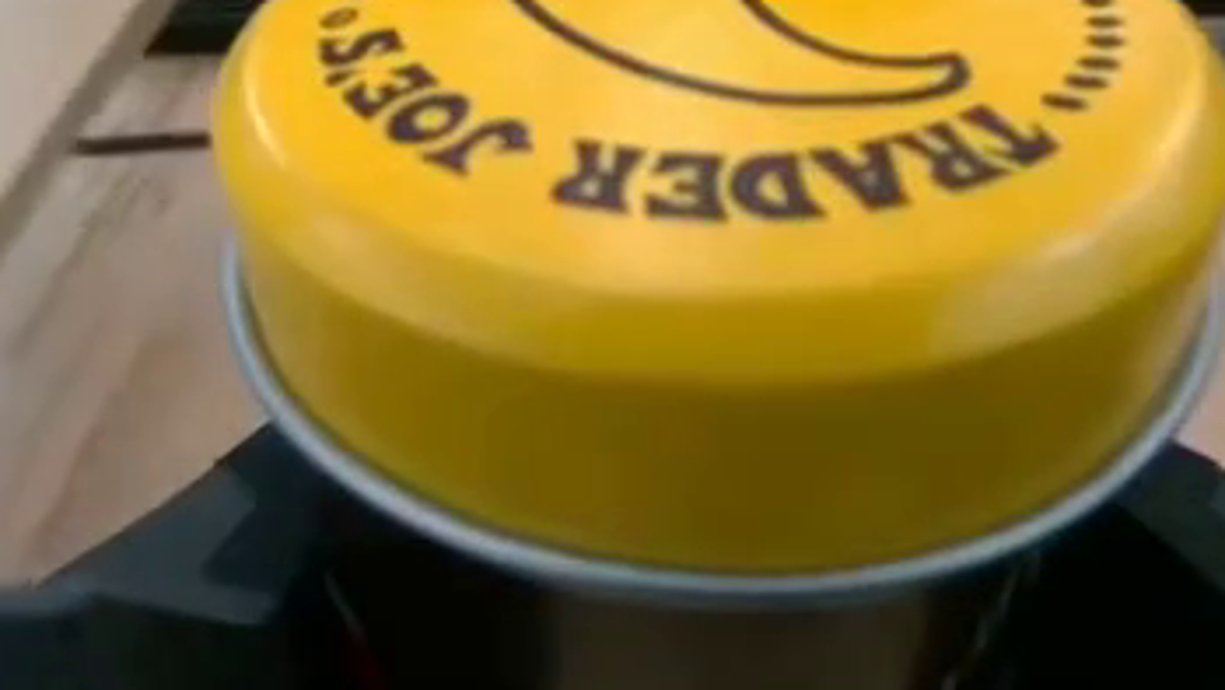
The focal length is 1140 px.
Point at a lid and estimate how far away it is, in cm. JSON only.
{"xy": [736, 138], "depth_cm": 5.6}
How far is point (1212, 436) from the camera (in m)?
0.34
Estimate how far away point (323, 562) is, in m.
0.07
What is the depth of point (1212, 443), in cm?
34.0
